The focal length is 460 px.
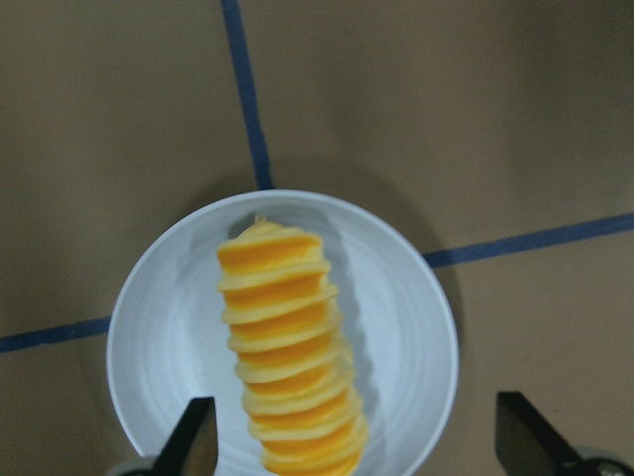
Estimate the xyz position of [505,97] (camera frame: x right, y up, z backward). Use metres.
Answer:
(0.104, 0.078, -0.261)

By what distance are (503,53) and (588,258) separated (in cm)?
13.0

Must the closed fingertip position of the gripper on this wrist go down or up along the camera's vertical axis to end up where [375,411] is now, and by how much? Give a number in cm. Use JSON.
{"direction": "down", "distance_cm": 5.0}

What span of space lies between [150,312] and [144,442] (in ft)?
0.253

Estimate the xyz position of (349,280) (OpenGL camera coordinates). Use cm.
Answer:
(1.6, -2.7, -27.5)

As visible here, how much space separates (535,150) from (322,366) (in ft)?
0.565

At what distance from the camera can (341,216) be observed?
0.254 m

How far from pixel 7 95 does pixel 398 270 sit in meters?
0.251

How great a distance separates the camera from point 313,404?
0.781ft

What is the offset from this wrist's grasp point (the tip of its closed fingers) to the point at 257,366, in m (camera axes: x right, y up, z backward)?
(-0.045, -0.008, -0.079)

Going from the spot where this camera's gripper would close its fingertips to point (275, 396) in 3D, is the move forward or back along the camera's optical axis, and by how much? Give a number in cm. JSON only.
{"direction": "forward", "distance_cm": 7.9}

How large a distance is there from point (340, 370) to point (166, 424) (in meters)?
0.120

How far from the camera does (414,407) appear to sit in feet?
0.902

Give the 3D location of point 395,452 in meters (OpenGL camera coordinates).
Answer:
(0.044, -0.131, -0.276)

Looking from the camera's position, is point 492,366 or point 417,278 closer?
point 417,278

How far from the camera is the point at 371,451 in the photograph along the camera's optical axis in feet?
0.924

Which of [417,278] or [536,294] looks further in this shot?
[536,294]

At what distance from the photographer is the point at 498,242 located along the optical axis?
0.894ft

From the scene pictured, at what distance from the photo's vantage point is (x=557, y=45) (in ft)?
0.839

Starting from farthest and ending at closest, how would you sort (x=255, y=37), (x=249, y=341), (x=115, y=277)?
(x=115, y=277), (x=255, y=37), (x=249, y=341)

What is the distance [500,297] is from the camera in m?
0.277

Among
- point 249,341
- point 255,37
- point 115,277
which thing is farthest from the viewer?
point 115,277

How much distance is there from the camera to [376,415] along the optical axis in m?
0.285

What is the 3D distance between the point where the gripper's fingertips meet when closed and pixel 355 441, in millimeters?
108

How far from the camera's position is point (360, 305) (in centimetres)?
27.7

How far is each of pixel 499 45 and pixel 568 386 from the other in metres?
0.209
